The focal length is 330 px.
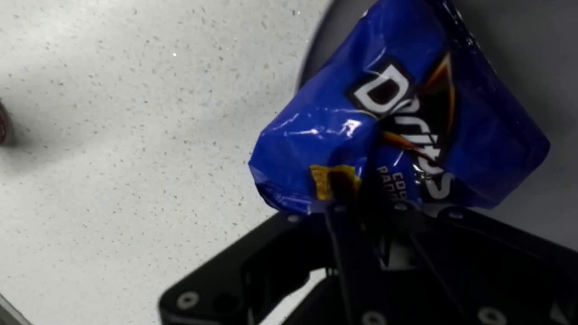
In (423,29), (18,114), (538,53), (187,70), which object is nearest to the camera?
(423,29)

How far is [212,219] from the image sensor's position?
25.7 cm

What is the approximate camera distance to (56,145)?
25.2cm

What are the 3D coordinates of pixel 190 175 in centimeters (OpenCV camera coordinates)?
(-7.4, 1.3, 24.1)

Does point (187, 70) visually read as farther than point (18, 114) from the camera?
No

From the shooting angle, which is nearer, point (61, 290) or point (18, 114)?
point (18, 114)

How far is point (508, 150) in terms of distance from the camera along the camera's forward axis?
0.445 feet

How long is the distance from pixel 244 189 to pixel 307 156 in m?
0.106

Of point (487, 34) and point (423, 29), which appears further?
point (487, 34)

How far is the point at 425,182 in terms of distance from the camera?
0.142 m

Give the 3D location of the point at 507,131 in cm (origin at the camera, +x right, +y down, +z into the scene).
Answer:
(8.7, -1.1, 13.4)

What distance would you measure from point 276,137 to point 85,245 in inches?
10.10

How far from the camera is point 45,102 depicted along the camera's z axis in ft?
0.769

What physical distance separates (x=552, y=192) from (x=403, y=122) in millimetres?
124

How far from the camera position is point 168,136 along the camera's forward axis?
0.229 metres

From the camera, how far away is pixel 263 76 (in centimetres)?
19.5

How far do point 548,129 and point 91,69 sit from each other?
0.897ft

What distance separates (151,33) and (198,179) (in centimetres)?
10.1

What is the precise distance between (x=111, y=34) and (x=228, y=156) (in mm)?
103

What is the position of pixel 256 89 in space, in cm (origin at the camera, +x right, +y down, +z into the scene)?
(-2.2, -4.2, 20.0)

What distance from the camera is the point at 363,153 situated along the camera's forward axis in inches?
5.31

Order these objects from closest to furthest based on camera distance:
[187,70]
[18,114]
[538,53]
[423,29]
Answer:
[423,29] → [538,53] → [187,70] → [18,114]

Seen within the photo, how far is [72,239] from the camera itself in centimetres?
30.2
